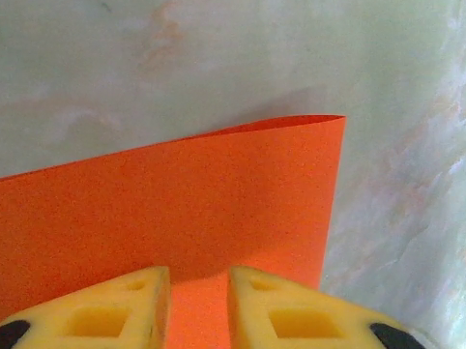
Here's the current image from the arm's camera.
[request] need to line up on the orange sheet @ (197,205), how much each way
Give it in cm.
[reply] right 0.0 cm, then up 1.5 cm
